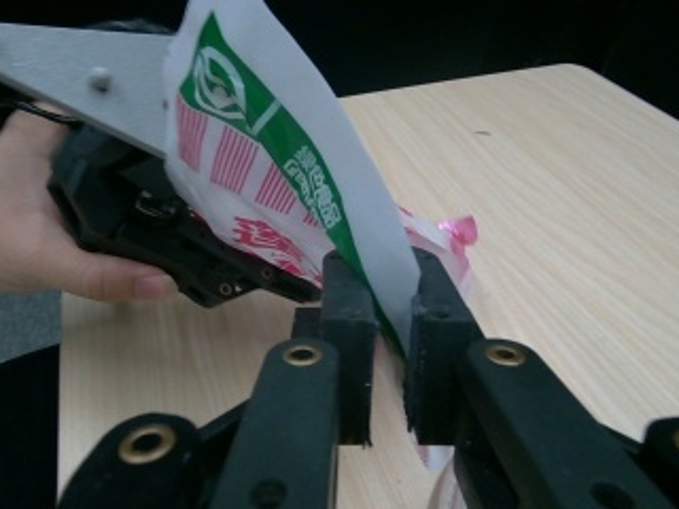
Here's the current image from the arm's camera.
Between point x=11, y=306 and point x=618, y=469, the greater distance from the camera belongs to point x=11, y=306.
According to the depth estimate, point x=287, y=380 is 6.5 centimeters from the camera.
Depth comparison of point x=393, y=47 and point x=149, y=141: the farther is point x=393, y=47.
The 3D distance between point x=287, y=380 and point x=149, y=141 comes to 9.6 centimeters.
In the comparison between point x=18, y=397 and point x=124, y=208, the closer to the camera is point x=124, y=208.
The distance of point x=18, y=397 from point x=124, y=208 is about 31.1 centimeters.
